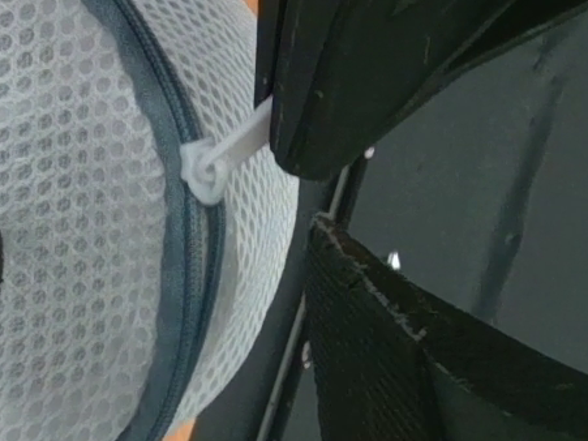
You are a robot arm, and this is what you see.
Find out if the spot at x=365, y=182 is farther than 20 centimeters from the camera Yes
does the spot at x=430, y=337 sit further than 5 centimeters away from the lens Yes
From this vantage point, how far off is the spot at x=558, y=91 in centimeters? Approx. 31.8 centimeters
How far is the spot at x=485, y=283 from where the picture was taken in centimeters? Approx. 31.1 centimeters
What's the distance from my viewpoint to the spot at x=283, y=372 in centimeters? Approx. 29.5 centimeters
